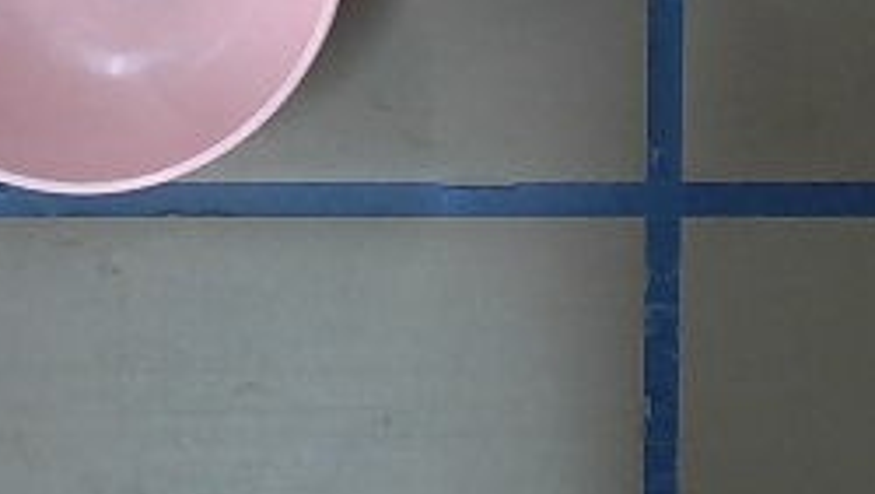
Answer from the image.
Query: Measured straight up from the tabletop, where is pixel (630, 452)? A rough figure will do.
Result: It's 0 cm up.
